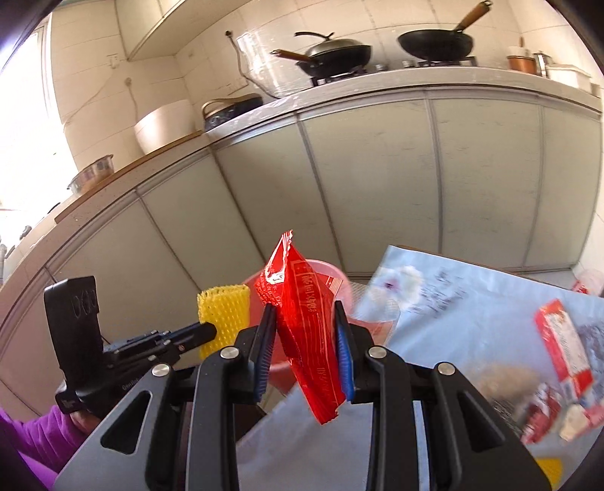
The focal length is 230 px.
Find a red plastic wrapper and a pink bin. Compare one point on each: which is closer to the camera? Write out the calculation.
Red plastic wrapper: pixel (288, 283), depth ~ 10.4 cm
Pink bin: pixel (282, 377), depth ~ 27.7 cm
Depths: 10.4 < 27.7
Answer: red plastic wrapper
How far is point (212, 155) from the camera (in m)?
0.820
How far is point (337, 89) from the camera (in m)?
0.535
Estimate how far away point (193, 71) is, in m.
1.109
